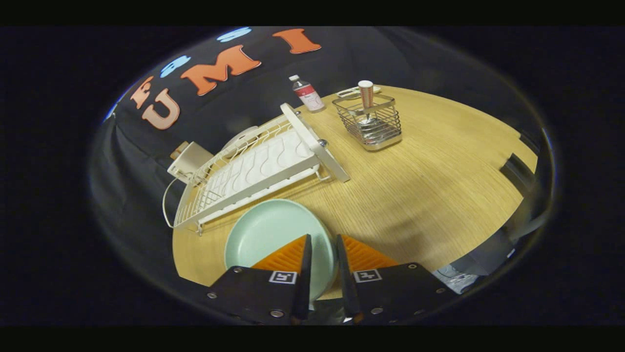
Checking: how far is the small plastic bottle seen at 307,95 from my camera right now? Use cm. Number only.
49.9

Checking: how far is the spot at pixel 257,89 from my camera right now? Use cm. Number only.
61.1

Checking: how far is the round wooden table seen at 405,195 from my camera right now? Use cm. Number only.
18.8

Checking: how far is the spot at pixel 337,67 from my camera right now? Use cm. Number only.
60.5

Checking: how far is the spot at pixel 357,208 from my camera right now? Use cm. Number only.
20.6

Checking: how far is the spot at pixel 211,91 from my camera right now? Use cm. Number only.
53.5

